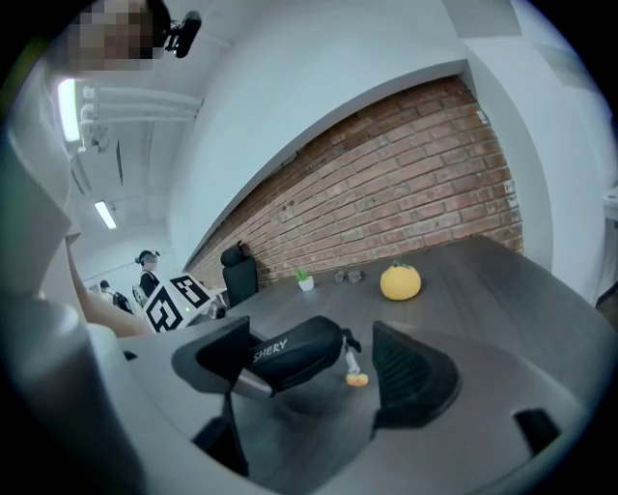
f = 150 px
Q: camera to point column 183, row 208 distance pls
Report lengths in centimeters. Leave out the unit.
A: 169
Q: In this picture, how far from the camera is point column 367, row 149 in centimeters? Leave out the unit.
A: 54
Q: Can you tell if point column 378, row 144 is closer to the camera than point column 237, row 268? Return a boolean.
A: True
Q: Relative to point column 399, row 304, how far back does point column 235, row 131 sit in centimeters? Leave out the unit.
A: 46
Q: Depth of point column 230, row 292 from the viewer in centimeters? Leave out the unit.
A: 118
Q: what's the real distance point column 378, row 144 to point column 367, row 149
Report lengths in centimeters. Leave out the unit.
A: 5
